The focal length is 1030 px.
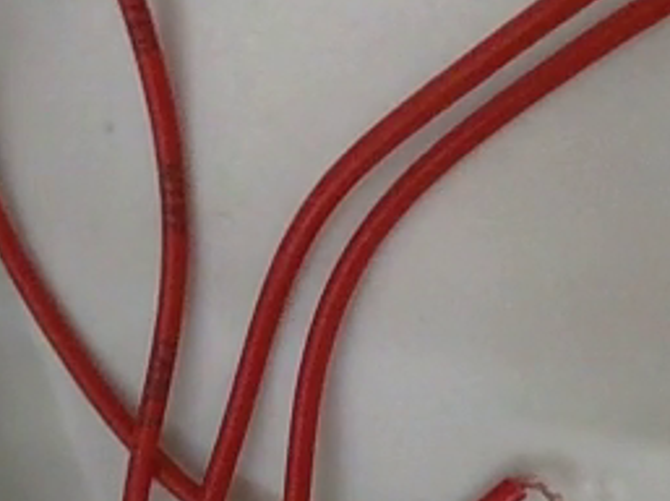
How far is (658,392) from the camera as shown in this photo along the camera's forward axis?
110 mm

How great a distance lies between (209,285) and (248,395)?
0.54 inches

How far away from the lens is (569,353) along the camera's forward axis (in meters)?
0.112

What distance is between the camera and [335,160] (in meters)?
0.116

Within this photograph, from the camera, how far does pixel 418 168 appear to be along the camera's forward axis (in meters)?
0.112

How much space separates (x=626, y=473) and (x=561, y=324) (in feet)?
0.060

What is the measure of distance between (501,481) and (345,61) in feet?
0.164

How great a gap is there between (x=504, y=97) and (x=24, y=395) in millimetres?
70

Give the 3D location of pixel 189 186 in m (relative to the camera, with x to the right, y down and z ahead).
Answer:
(-0.017, -0.007, 0.121)

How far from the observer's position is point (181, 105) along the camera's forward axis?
11.9cm

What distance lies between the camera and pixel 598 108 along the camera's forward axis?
107 millimetres

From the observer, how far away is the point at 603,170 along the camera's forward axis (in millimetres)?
108

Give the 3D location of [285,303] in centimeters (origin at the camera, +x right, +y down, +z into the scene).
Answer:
(-0.6, 0.6, 12.0)

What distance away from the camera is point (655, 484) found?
0.364 feet

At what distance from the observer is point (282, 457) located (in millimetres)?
123

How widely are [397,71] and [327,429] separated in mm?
42

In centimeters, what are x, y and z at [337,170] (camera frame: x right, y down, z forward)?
(0.0, -0.9, 11.4)

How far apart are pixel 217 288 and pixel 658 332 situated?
50mm
